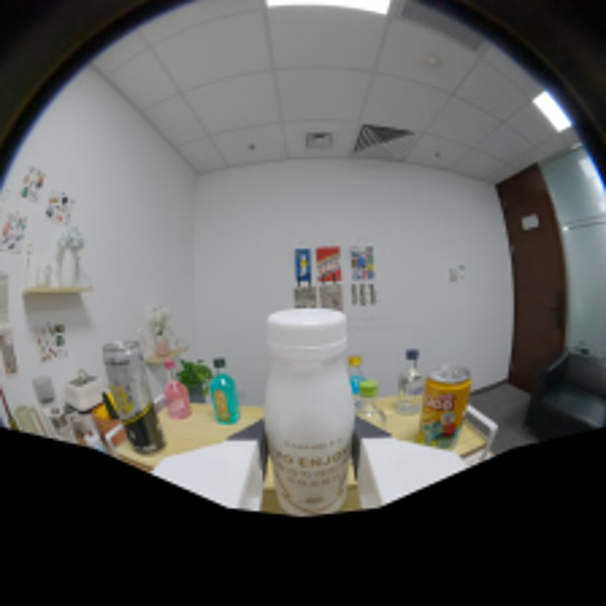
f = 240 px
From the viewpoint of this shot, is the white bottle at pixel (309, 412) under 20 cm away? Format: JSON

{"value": true}

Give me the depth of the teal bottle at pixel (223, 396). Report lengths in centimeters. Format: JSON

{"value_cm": 30.6}

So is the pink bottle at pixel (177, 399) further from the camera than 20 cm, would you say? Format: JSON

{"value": true}

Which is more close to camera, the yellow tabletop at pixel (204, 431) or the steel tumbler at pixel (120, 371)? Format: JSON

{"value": "steel tumbler"}

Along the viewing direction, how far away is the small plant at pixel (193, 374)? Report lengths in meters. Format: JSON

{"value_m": 1.324}

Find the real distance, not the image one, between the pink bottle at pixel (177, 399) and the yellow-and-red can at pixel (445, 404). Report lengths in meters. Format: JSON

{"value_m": 0.361}

